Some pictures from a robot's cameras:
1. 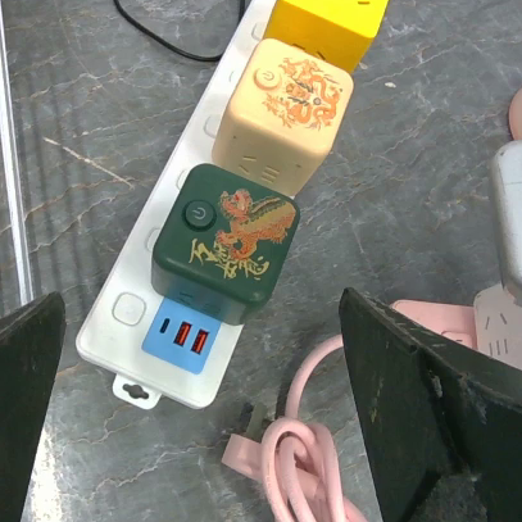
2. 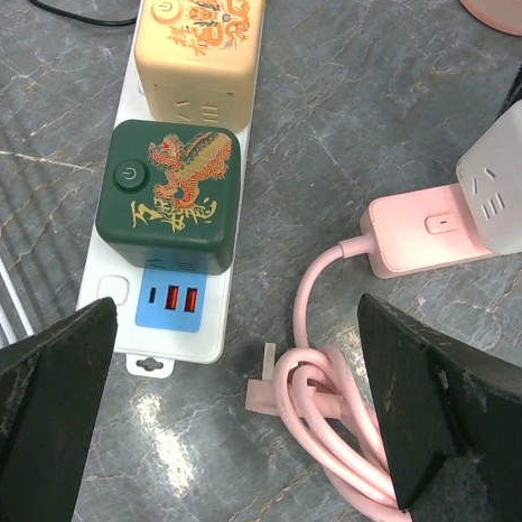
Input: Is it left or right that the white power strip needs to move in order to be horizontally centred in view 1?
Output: right
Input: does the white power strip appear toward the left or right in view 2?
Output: left
